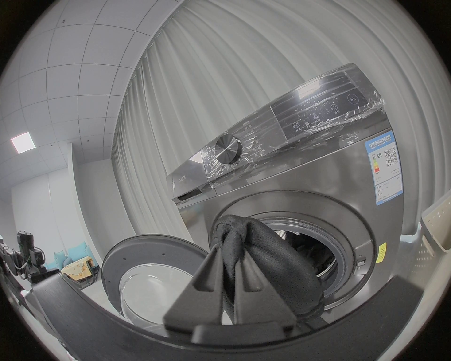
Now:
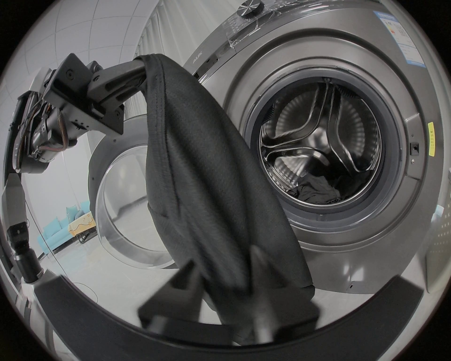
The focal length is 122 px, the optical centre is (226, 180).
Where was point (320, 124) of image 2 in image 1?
hidden
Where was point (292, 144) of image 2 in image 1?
hidden
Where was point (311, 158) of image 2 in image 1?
[288, 232]
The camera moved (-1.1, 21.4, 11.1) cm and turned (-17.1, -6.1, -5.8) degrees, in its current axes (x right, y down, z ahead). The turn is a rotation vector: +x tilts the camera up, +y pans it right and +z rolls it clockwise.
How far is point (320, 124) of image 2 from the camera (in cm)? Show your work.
Same point in image 1: hidden, so can't triangulate
Depth by eye ≈ 35.7 cm
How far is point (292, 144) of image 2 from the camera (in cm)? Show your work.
Same point in image 1: hidden, so can't triangulate
Depth by eye ≈ 47.3 cm
